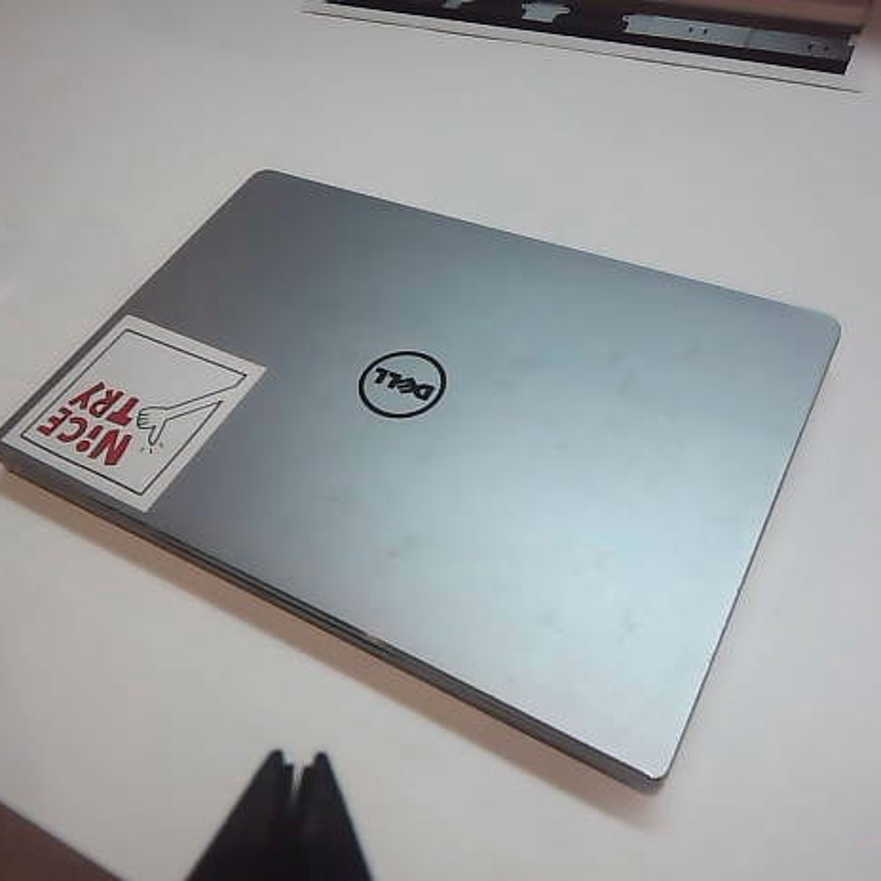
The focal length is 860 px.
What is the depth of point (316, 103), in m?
0.585
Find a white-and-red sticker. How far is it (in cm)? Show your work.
Location: (145, 399)
Opposite edges: (75, 475), (189, 341)
Span in pixels = sqrt((189 - 75)**2 + (475 - 341)**2) = 176 px
Real span ~ 8.7 cm
Depth = focal length * real span / span in pixels = 860 * 8.7 / 176 = 42.5 cm
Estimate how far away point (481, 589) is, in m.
0.327
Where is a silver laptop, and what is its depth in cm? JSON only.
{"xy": [494, 454], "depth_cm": 36.4}
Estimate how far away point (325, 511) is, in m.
0.358
